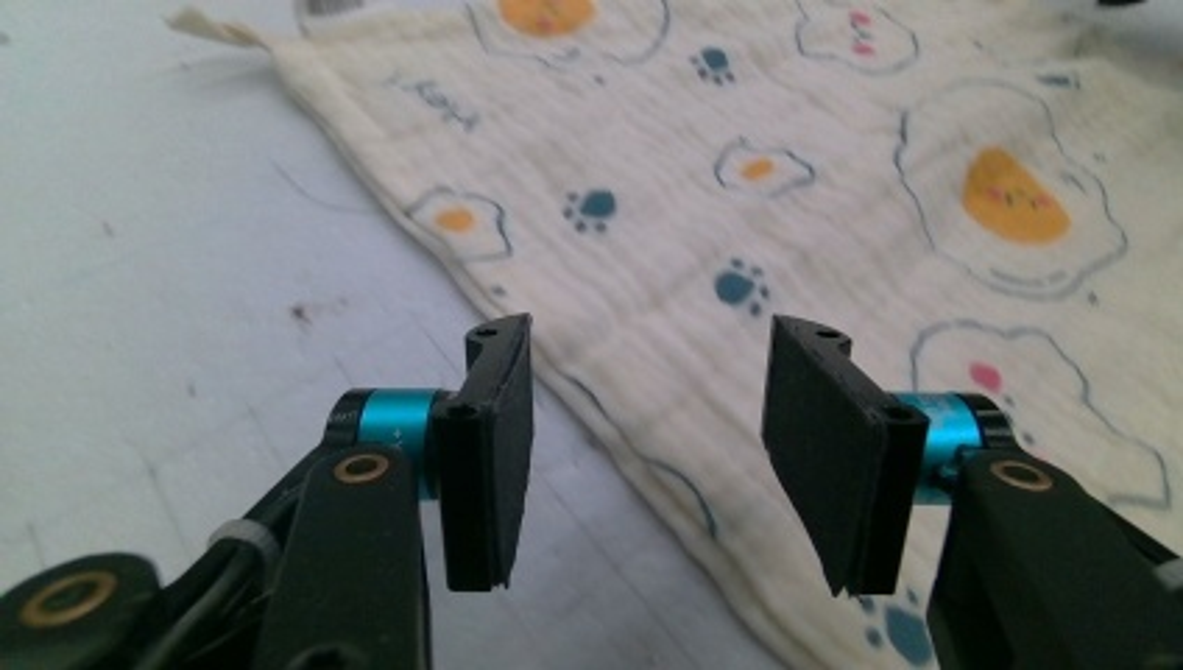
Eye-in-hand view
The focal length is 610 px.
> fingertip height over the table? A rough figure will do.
Approximately 23 millimeters.
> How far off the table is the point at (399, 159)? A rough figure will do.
Approximately 0 millimeters.
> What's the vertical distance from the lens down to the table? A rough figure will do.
Approximately 119 millimeters.
